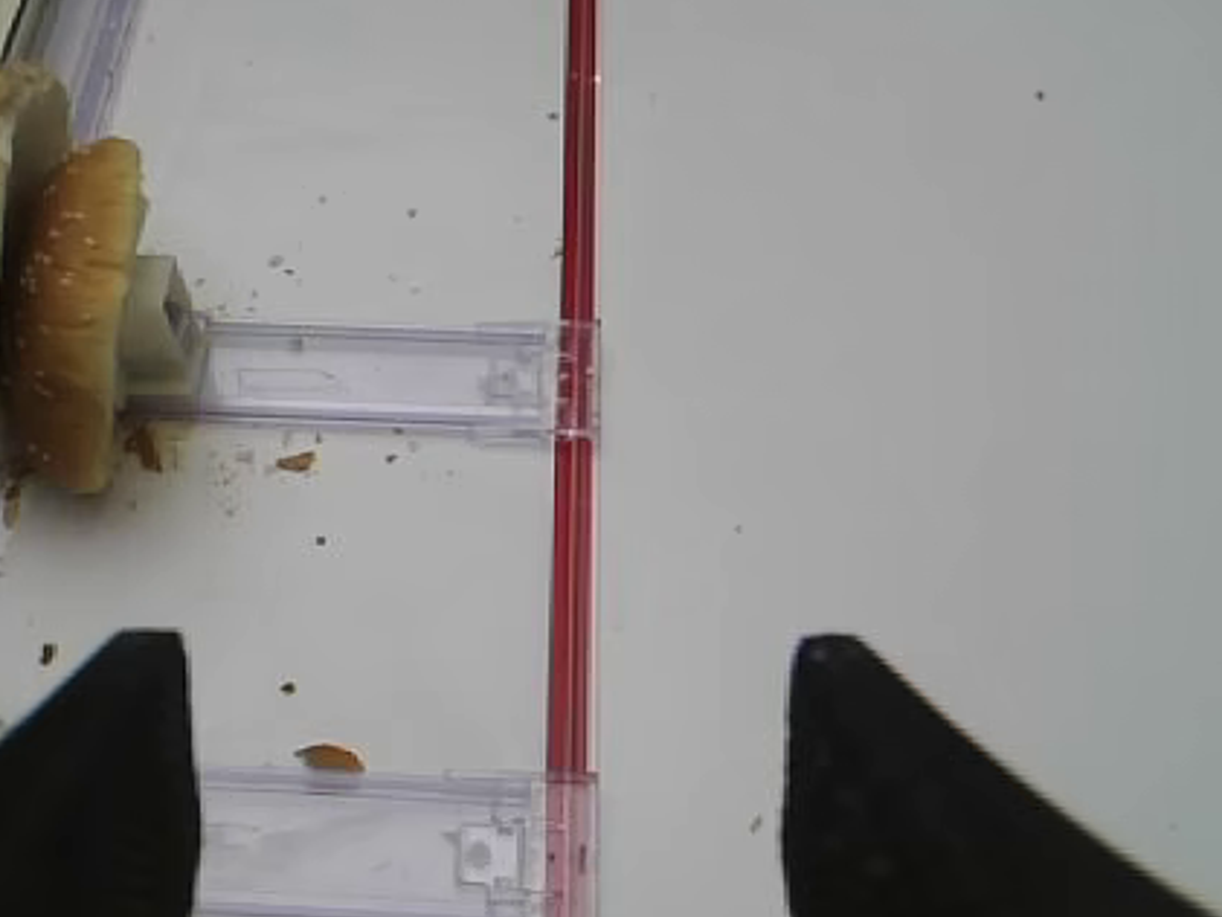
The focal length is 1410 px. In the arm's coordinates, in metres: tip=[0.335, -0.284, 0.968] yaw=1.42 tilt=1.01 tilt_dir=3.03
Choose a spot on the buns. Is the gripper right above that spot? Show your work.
Buns: pixel (24, 314)
Where the gripper would land: below the picture
Gap right in the picture ≈ -0.117 m
Gap up in the picture ≈ 0.160 m
Picture right, in the arm's axes = (cos(yaw), sin(yaw)) = (cos(1.42), sin(1.42)) = (0.150, 0.989)
Picture up, in the arm's axes = (-sin(yaw), cos(yaw)) = (-0.989, 0.150)
Move = gap right × picture right + gap up × picture up = -0.117 × (0.150, 0.989) + 0.160 × (-0.989, 0.150) = (-0.176, -0.092) m
New position = tip + move = (0.335, -0.284) + (-0.176, -0.092) = (0.159, -0.376) m
Distance to move = √((-0.176)² + (-0.092)²) = 0.199 m
Lined up (within 0.02 m)? 0.199 ≥ 0.02, so no
